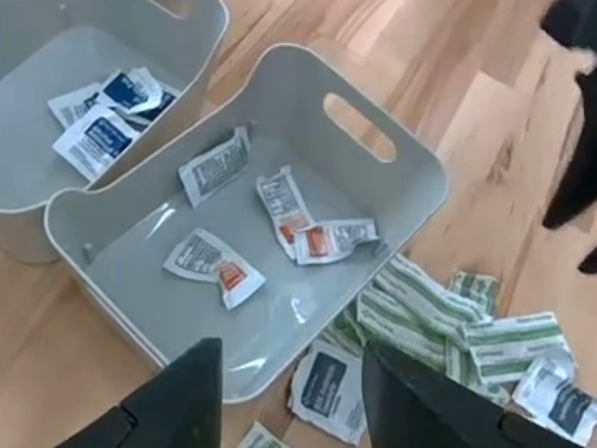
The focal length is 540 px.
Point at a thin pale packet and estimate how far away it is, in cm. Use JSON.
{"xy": [327, 243], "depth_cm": 35.9}
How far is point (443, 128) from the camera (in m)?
0.426
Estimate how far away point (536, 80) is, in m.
0.466
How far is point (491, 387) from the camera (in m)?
0.339
